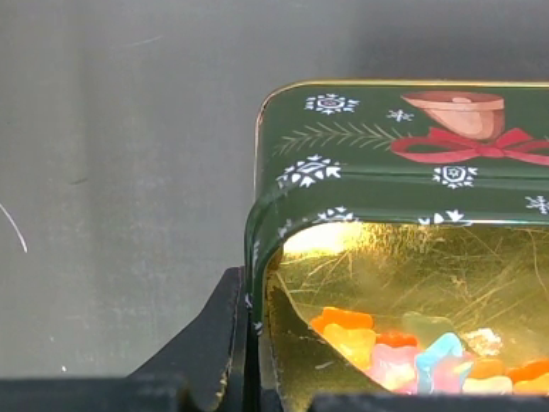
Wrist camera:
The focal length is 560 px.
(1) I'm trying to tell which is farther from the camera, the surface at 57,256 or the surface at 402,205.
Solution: the surface at 57,256
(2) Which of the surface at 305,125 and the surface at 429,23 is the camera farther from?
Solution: the surface at 429,23
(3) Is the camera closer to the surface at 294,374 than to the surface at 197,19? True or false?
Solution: true
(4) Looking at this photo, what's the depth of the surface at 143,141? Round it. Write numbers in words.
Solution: nine inches
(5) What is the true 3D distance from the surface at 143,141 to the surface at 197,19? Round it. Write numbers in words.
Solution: two inches
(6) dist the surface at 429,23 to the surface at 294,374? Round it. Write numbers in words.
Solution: seven inches
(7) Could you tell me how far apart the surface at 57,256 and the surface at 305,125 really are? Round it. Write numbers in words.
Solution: six inches
